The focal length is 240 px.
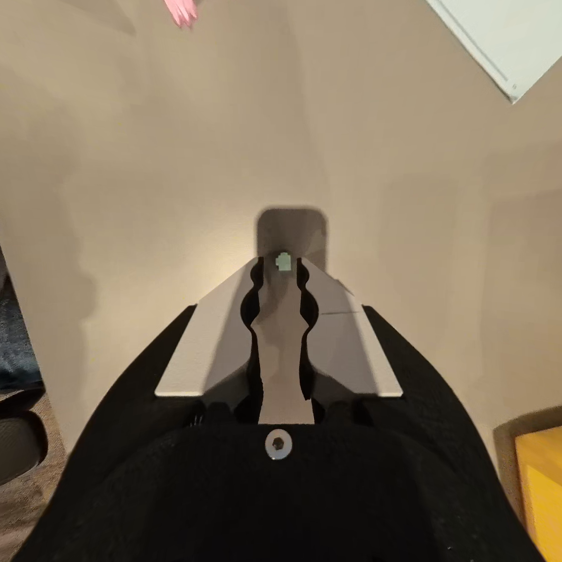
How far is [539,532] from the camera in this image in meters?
0.157

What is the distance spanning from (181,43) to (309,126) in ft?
0.313

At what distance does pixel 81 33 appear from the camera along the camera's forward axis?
146 mm

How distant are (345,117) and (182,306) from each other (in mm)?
168

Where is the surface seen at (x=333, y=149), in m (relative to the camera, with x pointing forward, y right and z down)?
(0.159, 0.036, -0.089)

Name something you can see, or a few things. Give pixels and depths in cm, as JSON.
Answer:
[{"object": "tiny green brick", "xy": [283, 262], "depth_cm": 15.4}, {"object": "desk", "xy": [152, 152], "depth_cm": 15.3}]

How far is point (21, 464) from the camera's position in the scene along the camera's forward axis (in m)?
0.260

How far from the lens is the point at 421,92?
0.158 metres

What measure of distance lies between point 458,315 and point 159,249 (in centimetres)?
21.6

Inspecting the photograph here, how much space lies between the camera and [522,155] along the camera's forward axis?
165mm

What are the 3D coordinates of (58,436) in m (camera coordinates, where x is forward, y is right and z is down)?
(0.847, -0.800, 0.558)

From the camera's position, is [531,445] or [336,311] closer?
[336,311]

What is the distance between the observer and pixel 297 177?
6.25 inches

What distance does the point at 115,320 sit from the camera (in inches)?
6.27

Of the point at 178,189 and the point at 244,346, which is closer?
the point at 244,346

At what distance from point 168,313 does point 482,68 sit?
0.882 feet

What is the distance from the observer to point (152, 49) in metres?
0.148

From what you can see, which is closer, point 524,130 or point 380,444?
point 380,444
